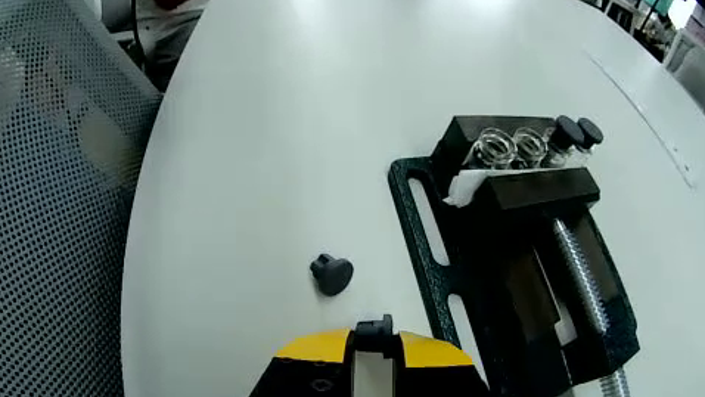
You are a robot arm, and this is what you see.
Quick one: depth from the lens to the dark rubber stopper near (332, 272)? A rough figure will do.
13 cm
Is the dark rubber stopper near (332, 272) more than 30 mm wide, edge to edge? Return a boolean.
false
